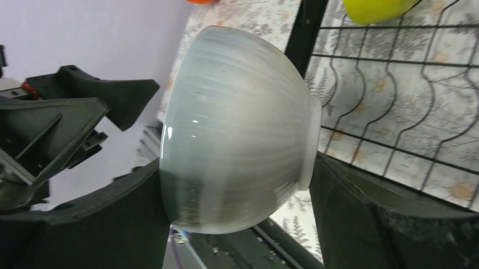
**Question:** For this image, determine the depth of the white bowl at [242, 127].
[1] 10.6 cm
[2] 6.5 cm
[3] 4.0 cm
[4] 17.4 cm
**Answer:** 1

**Question:** Set the gripper width for the white bowl at [242, 127]: how wide is it?
[1] 12.6 cm
[2] 7.0 cm
[3] 3.8 cm
**Answer:** 2

